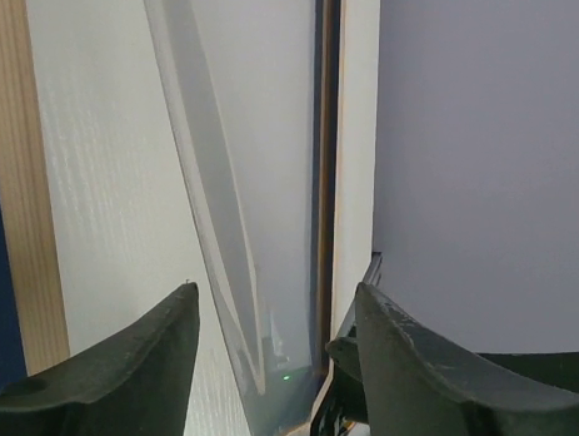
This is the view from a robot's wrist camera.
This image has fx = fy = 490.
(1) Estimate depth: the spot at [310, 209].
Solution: about 0.41 meters
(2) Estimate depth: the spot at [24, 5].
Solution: about 0.12 meters
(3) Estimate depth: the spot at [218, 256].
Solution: about 0.26 meters
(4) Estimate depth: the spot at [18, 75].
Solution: about 0.12 meters
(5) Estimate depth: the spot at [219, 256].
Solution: about 0.26 meters
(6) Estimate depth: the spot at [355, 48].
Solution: about 0.51 meters
